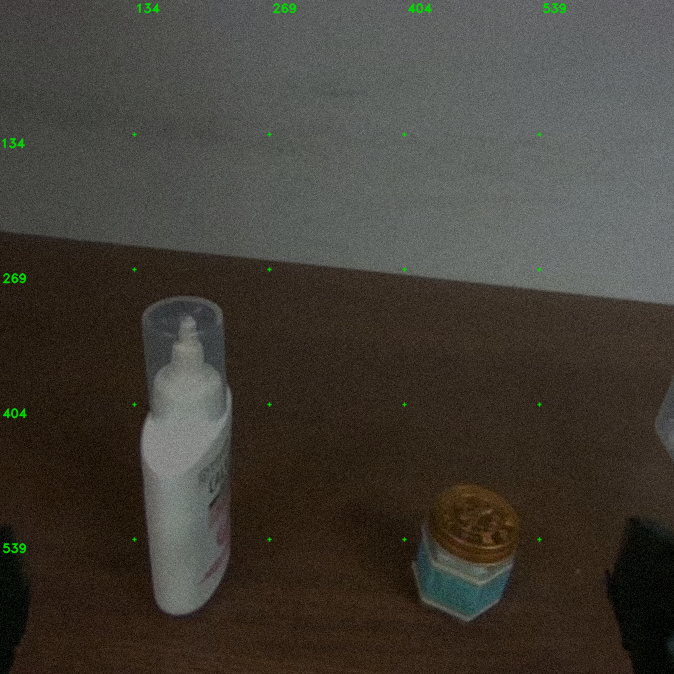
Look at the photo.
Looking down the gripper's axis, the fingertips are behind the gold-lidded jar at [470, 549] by 12.3 centimeters.
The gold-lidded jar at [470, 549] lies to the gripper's right.
